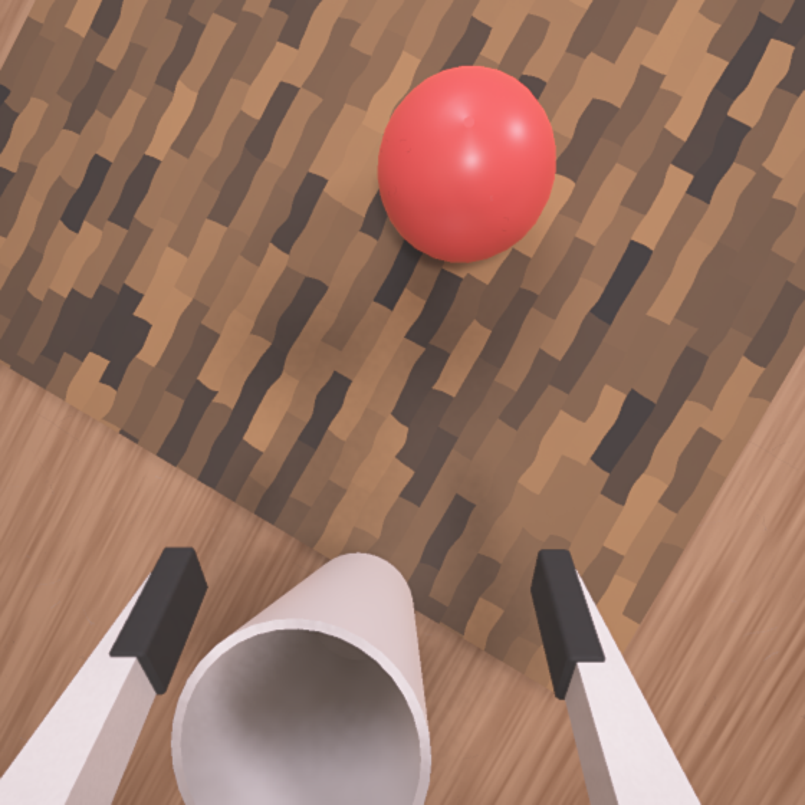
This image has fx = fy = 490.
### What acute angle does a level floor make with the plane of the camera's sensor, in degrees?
approximately 5 degrees

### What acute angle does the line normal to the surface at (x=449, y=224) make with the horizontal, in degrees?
approximately 34 degrees

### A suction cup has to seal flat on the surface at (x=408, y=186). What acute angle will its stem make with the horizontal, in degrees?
approximately 41 degrees

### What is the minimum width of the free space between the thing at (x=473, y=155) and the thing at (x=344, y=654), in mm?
approximately 139 mm

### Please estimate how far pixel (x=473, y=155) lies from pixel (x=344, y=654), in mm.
approximately 233 mm

